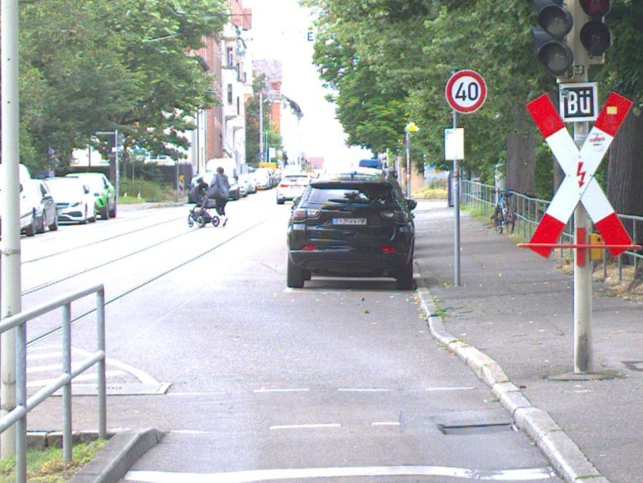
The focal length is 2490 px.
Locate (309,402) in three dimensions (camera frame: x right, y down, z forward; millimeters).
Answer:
(-93, 1207, 18850)

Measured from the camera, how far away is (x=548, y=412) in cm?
1709

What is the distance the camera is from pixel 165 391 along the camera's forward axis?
19.7m

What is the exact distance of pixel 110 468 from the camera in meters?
13.6

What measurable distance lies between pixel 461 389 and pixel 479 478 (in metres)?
5.96

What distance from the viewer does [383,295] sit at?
110 ft

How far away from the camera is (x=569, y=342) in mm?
22644

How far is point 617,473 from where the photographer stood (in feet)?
42.4

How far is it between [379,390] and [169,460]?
4960mm

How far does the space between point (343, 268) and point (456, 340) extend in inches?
408

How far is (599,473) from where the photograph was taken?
12.8m

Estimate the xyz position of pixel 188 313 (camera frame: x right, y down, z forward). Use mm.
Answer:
(-1565, 849, 29454)

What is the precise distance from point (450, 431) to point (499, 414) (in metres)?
1.17

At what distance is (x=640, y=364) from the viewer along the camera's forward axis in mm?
19920

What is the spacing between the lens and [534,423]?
16.8 meters

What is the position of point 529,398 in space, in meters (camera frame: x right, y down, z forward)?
(1.51, 1.13, 18.00)

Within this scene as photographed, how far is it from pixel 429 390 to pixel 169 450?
4729 mm

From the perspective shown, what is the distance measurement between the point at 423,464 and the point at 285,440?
2.09 metres
